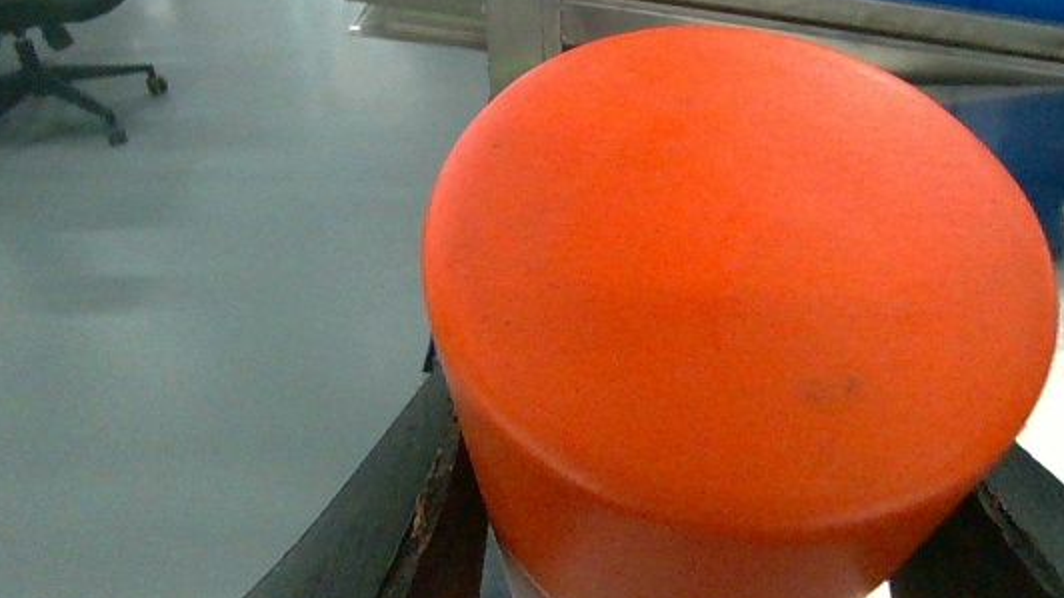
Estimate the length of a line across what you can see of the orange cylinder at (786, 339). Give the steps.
Real size ≈ 4.9 cm
Edges: (435, 339), (1055, 339)
Size in the image = 1055 − 435 = 620 px
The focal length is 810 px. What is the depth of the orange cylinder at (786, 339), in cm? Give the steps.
Depth = focal length × real size / size in the image = 810 × 4.9 / 620 = 6.4 cm
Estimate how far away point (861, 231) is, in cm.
6.3
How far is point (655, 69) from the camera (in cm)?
7.0
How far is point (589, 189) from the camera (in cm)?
6.4
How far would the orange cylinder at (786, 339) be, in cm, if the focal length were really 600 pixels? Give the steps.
Depth = focal length × real size / size in the image = 600 × 4.9 / 620 = 4.7 cm
